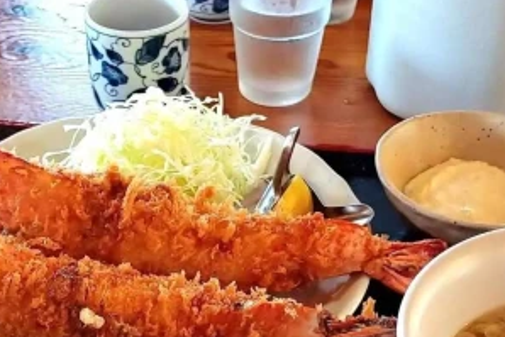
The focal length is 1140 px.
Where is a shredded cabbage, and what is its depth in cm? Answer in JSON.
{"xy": [172, 146], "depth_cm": 69.0}
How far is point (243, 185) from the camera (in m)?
0.684
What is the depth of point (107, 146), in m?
0.686
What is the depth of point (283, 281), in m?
0.593
